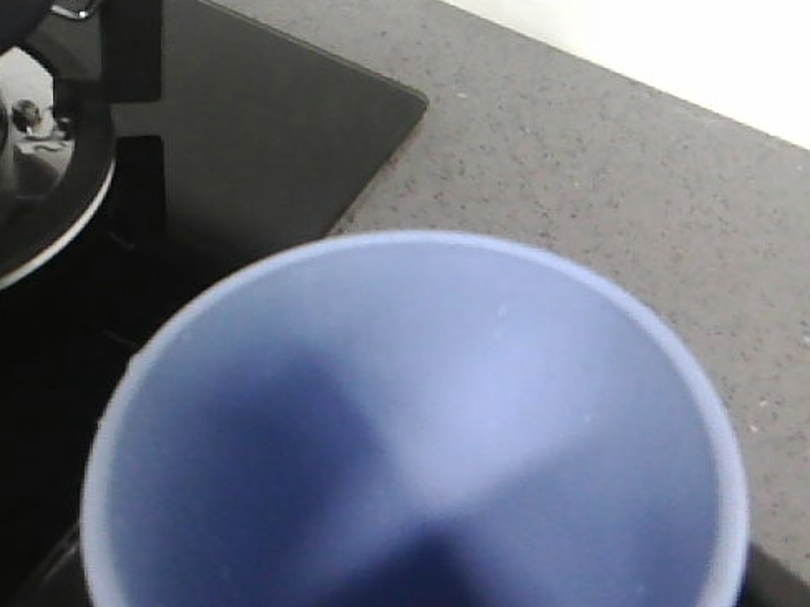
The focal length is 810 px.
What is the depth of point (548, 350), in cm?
12.5
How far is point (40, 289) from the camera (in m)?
0.246
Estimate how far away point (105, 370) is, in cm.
23.3
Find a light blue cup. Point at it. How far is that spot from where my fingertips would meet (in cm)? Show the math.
Where the fingertips would meet: at (424, 566), depth ≈ 11.7 cm
Light blue cup: at (415, 511), depth ≈ 14.8 cm
Forward = object depth − fingertip depth = 14.8 − 11.7 = 3.1 cm
Right of the fingertips ≈ -0.1 cm
Down from the fingertips ≈ -0.2 cm
Straight-line distance = √(forward² + right² + down²) = √(3.1² + (-0.1)² + (-0.2)²) = 3.1 cm
